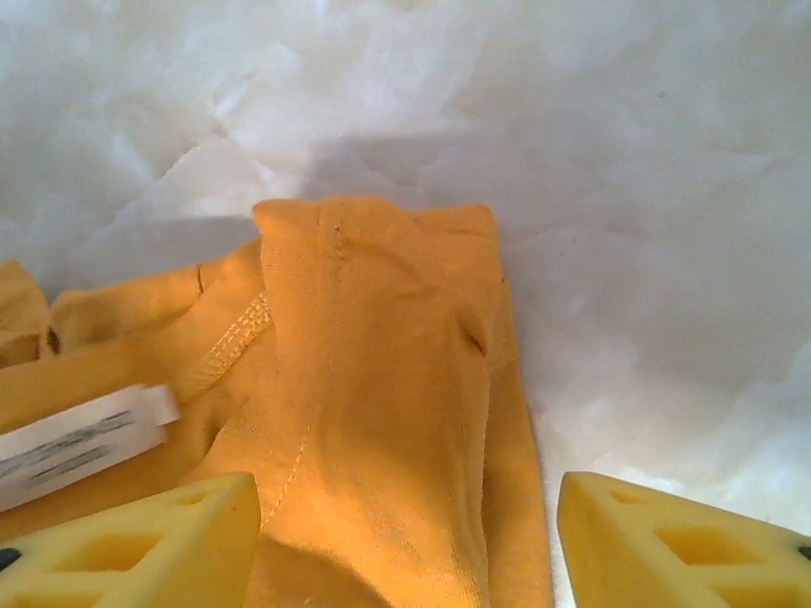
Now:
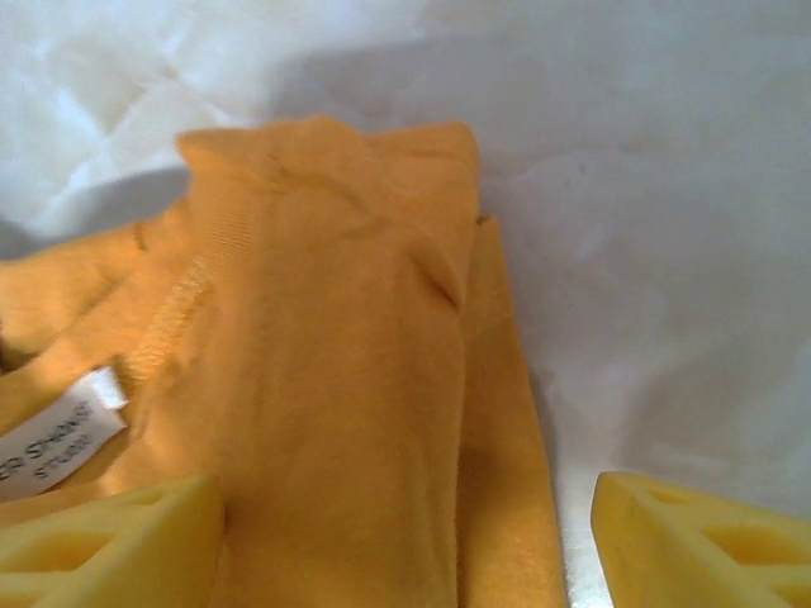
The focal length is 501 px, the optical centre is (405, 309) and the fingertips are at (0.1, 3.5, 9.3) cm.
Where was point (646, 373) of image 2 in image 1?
[619, 409]
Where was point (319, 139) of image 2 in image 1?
[376, 217]
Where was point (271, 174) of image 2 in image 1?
[335, 242]
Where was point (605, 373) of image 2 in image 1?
[586, 408]
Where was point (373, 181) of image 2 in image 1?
[424, 256]
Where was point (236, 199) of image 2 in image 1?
[303, 260]
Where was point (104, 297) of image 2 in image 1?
[163, 325]
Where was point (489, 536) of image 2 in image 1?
[492, 543]
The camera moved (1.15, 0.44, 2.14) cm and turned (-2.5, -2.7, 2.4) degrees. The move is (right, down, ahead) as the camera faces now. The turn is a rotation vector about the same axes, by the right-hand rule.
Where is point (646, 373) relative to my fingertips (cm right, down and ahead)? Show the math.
Same point in image 1: (619, 409)
Lens distortion: small
Without the rotation = (619, 409) rotated by (2.5, 2.7, -2.4) degrees = (649, 379)
Shift in y = 379 - 373 = 6 px, too small to triangulate
Estimated depth: about 9.9 cm
Right of the camera = (x - centre x) * depth / focal length = (646 - 405) * 9.9 / 501 = 4.8 cm
Down from the camera = (y - centre y) * depth / focal length = (373 - 309) * 9.9 / 501 = 1.3 cm
Offset = (right, down, depth) - fingertips = (4.8, 1.3, 9.9) - (0.1, 3.5, 9.3) = (4.7, -2.2, 0.6) cm
Between the fingers? maybe
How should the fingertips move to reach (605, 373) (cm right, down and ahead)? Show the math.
Same point in image 1: (586, 408)
Lens distortion: small, but there's too little parallax to triangulate reliably
Estimated depth: about 10.2 cm
Right of the camera = (x - centre x) * depth / focal length = (605 - 405) * 10.2 / 501 = 4.1 cm
Down from the camera = (y - centre y) * depth / focal length = (373 - 309) * 10.2 / 501 = 1.3 cm
Offset = (right, down, depth) - fingertips = (4.1, 1.3, 10.2) - (0.1, 3.5, 9.3) = (4.0, -2.2, 0.9) cm
Between the fingers? no
